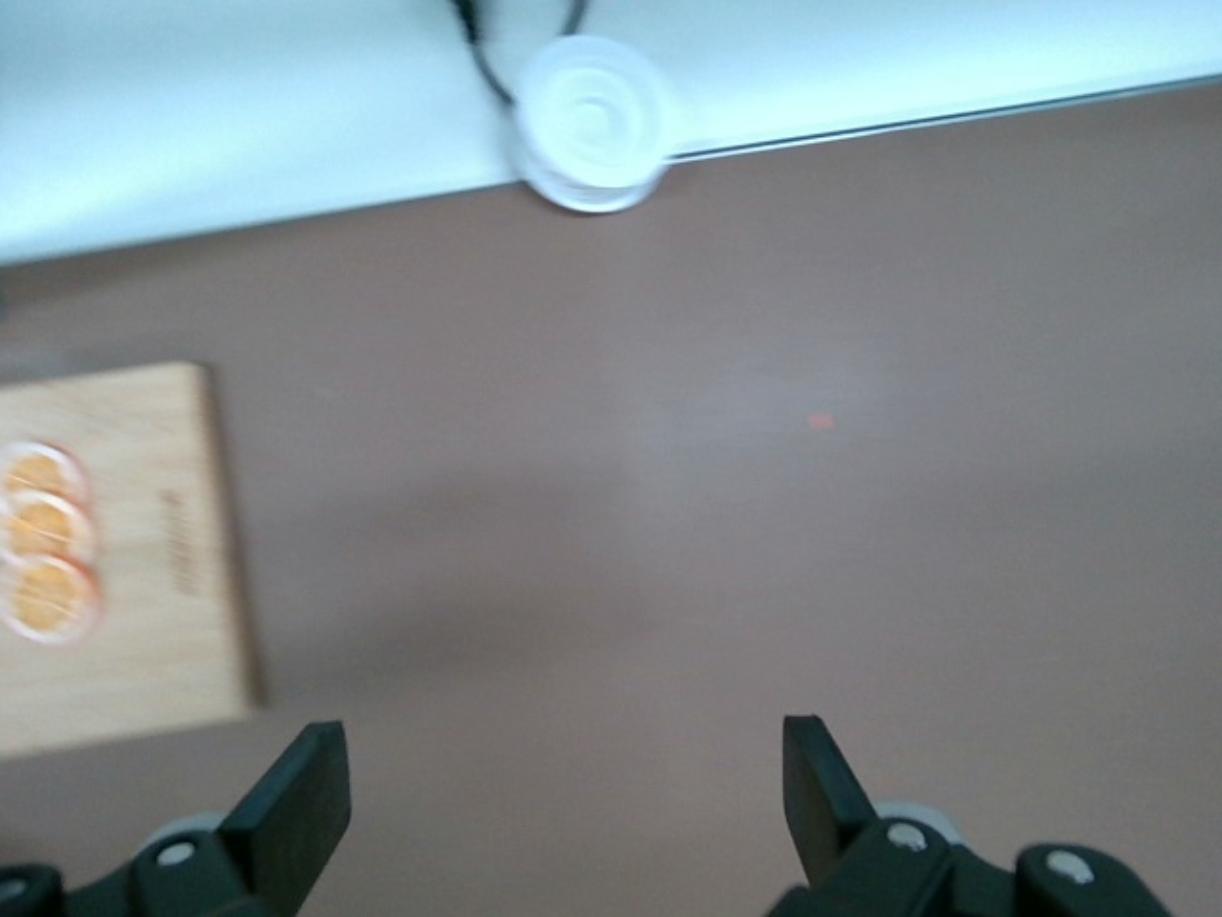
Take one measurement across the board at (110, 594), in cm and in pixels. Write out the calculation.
Actual size ≈ 23.8 cm
Edges: (78, 376), (131, 733)
Apparent size = sqrt((131 - 78)^2 + (733 - 376)^2) = 361 px
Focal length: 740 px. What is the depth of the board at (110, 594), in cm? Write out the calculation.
Distance from the camera = focal length * actual size / apparent size = 740 * 23.8 / 361 = 48.8 cm
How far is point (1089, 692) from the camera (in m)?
0.51
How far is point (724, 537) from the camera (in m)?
0.51
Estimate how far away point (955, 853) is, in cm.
10.1
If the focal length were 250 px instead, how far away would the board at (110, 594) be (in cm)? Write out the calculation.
Distance from the camera = focal length * actual size / apparent size = 250 * 23.8 / 361 = 16.5 cm
